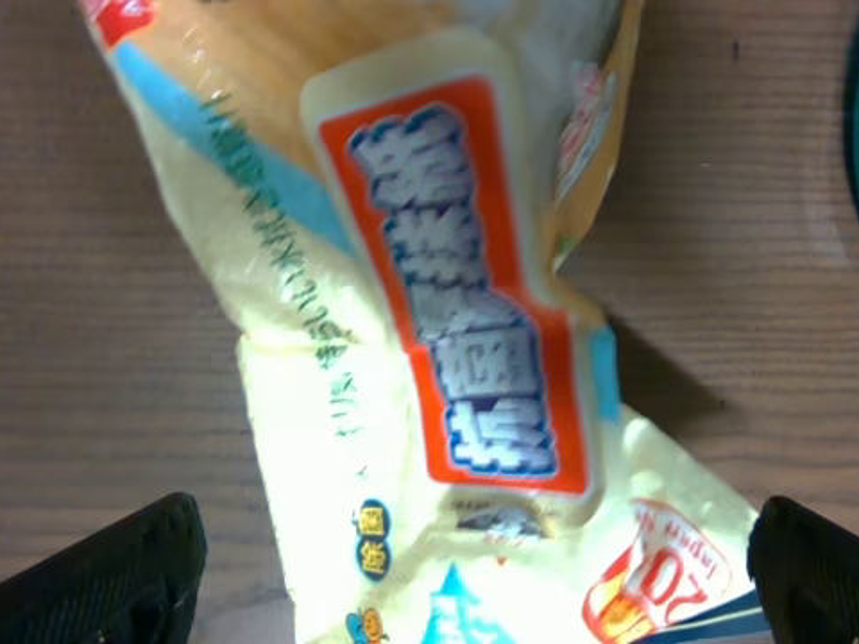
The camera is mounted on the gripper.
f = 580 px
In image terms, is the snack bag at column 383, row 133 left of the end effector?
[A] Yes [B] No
A
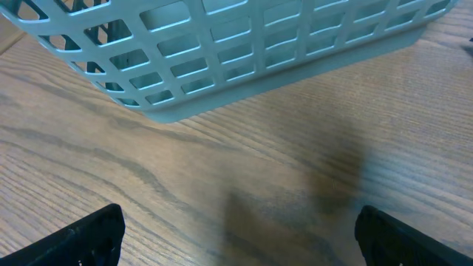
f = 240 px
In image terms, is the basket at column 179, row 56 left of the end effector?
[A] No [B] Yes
B
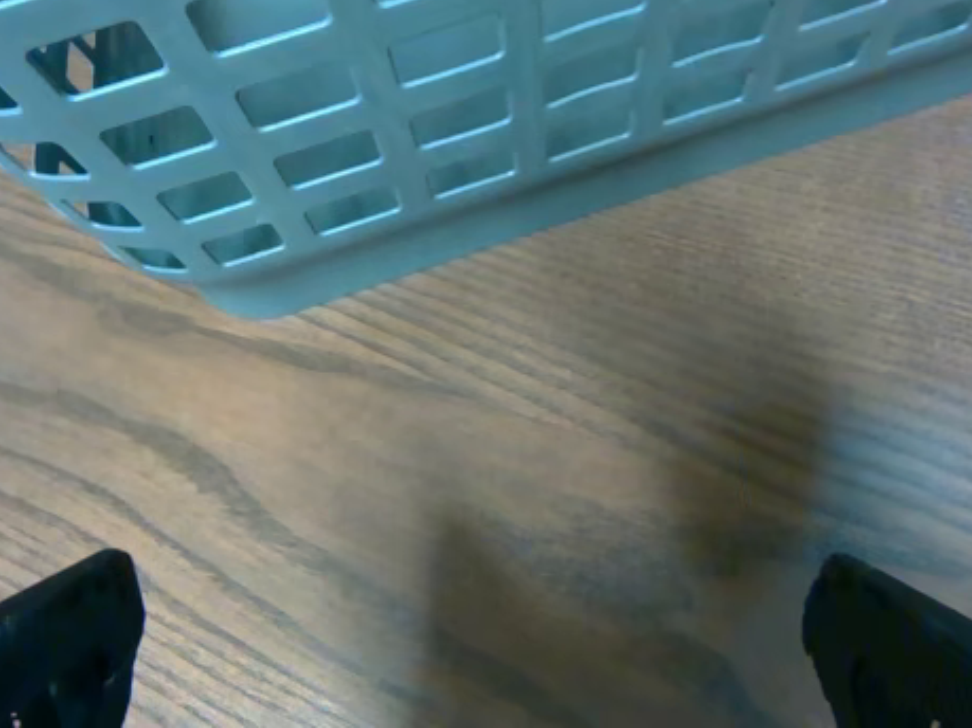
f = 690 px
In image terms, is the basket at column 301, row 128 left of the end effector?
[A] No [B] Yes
B
